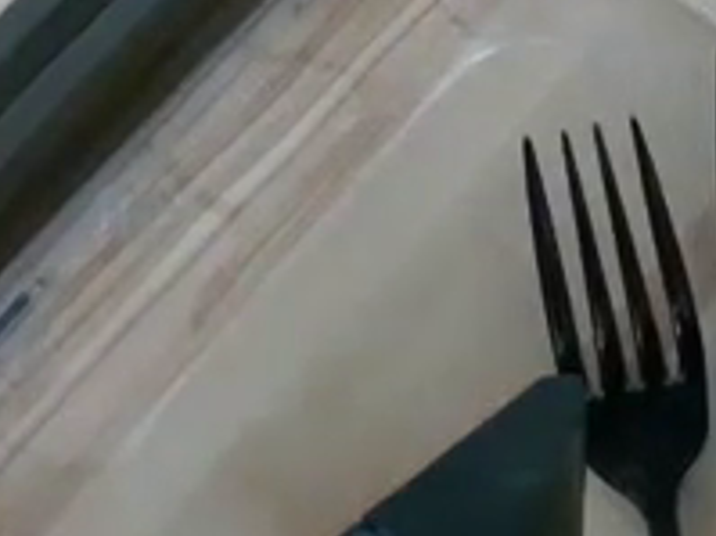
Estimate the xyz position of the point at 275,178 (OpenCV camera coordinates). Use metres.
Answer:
(-0.012, -0.015, 0.199)

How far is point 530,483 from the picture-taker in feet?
0.27

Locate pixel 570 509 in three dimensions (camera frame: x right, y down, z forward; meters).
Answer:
(0.016, 0.019, 0.090)

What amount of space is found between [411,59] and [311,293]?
0.04 m

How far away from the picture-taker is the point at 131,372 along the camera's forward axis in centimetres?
19.9

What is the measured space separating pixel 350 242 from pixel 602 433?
2.01 inches

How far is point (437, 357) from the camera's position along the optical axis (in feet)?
0.61

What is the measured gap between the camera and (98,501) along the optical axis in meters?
0.20

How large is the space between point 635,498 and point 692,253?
3.9 centimetres

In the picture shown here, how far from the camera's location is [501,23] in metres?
0.19

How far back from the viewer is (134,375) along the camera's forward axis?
19.9cm

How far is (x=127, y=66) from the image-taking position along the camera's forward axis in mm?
202

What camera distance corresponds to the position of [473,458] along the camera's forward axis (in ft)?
0.28

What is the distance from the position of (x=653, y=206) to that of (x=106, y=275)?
0.291 ft

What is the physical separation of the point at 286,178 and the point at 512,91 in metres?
0.04

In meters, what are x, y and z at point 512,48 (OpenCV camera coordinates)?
(0.026, -0.036, 0.192)

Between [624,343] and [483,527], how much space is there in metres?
0.11

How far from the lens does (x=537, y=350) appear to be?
0.594 feet
